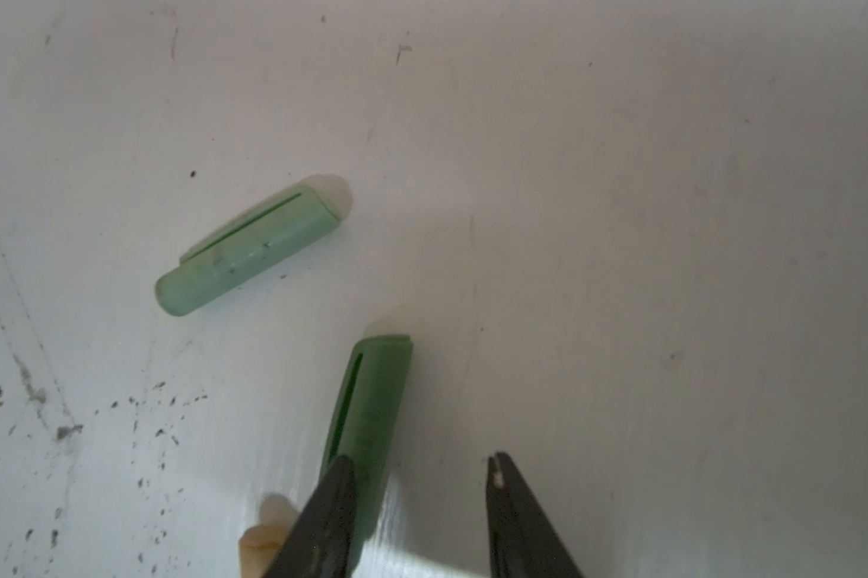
In the tool frame, the up-or-down offset from the tool line to the dark green cap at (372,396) is 1.3cm up.
The approach-axis offset between the TCP and the dark green cap is 1.1cm.
The arm's lateral step to align the jaws with the dark green cap is 1.1cm to the left.
